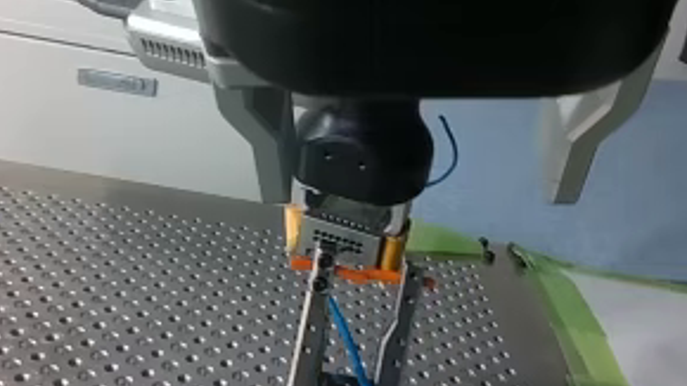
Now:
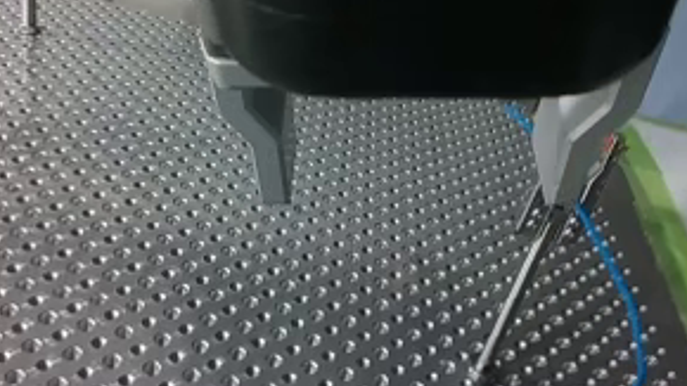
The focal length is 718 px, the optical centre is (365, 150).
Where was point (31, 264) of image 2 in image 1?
out of view
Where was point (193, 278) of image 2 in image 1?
out of view
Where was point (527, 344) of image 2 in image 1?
out of view
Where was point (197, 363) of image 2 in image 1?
out of view
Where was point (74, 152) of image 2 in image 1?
out of view
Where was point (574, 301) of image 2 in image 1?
out of view
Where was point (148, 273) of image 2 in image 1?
out of view
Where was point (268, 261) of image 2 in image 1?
out of view
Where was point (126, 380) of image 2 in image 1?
out of view
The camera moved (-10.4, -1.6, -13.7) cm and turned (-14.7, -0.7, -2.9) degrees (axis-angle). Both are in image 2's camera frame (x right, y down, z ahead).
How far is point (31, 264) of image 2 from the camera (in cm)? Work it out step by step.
Match in image 1: out of view, so can't triangulate
Depth ~ 40.7 cm
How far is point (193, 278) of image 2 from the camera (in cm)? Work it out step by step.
Match in image 1: out of view, so can't triangulate
Depth ~ 42.9 cm
